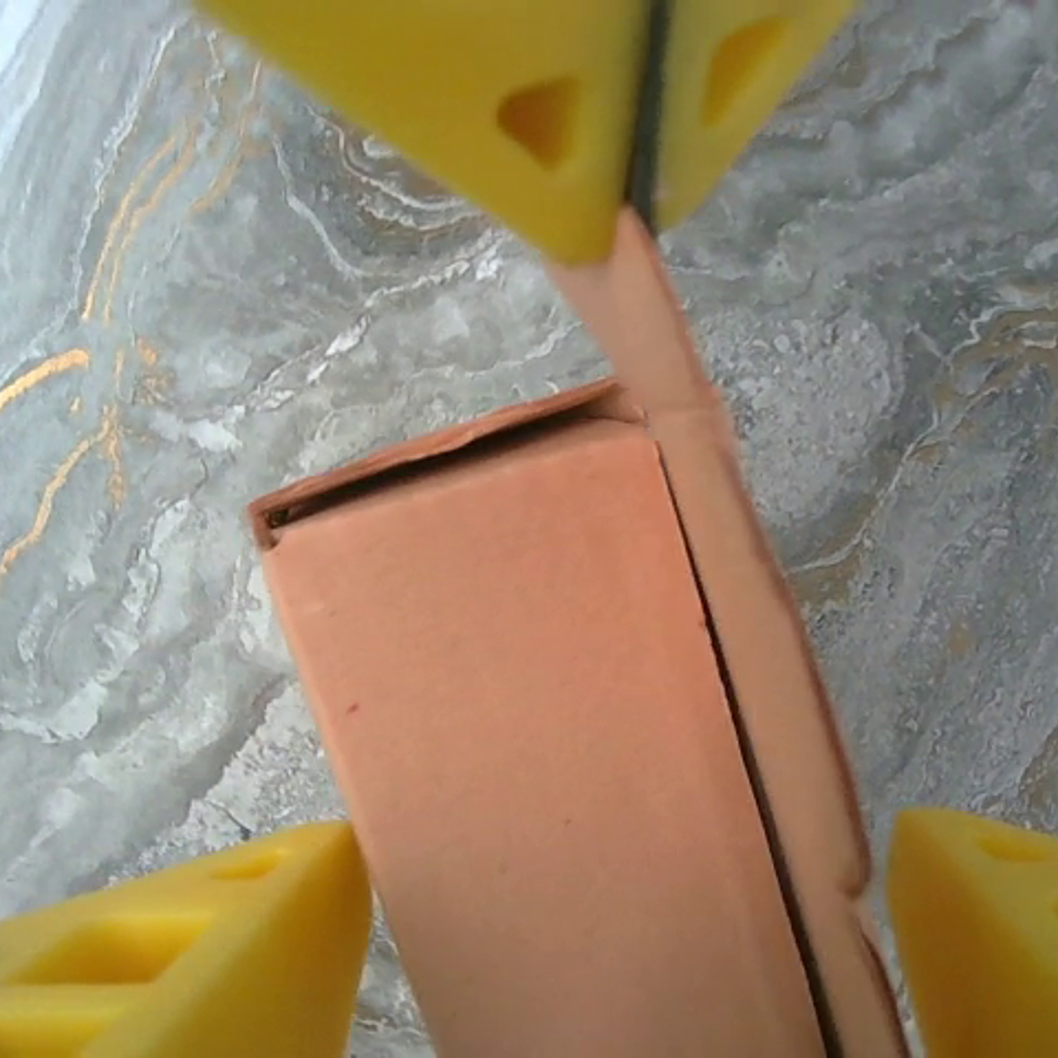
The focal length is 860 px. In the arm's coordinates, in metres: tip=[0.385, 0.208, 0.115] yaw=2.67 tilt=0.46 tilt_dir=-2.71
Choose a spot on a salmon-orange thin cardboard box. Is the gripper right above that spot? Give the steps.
Salmon-orange thin cardboard box: at (538, 611)
Where the gripper would land: (627, 855)
Gap right in the image ≈ -0.012 m
Gap up in the image ≈ 0.030 m
Image right, in the arm's axes = (cos(yaw), sin(yaw)) = (cos(2.67), sin(2.67)) = (-0.891, 0.454)
Image up, in the arm's axes = (-sin(yaw), cos(yaw)) = (-0.454, -0.891)
Move = gap right × image right + gap up × image up = -0.012 × (-0.891, 0.454) + 0.030 × (-0.454, -0.891) = (-0.003, -0.032) m
Target = tip + move = (0.385, 0.208) + (-0.003, -0.032) = (0.382, 0.176) m
Length of the move = √((-0.003)² + (-0.032)²) = 0.032 m
Lined up (within 0.02 m)? 0.032 ≥ 0.02, so no
